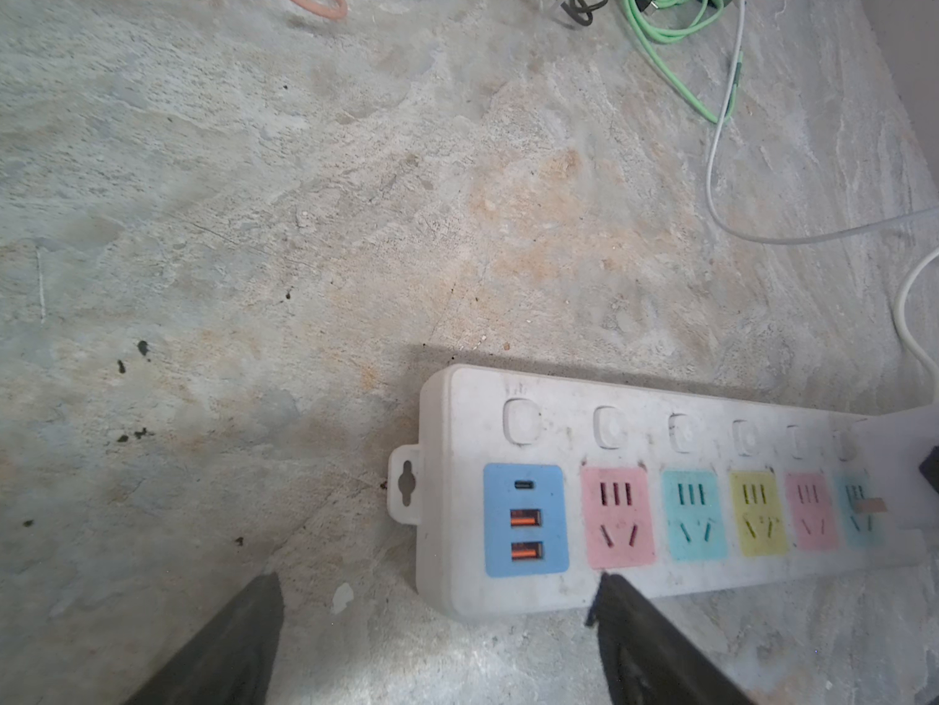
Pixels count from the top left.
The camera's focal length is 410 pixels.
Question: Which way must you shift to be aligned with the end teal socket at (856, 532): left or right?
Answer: I'm going with right.

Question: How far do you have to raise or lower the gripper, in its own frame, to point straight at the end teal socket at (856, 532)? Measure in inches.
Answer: Move the gripper 3.4 in down.

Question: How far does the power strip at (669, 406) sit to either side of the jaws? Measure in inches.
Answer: 4.1 in right.

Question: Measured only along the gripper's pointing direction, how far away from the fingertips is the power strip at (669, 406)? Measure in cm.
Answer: The power strip at (669, 406): 9.4 cm.

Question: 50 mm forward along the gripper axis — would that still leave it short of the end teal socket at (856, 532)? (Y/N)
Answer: Y

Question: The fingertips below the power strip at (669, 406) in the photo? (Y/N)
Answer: Y.

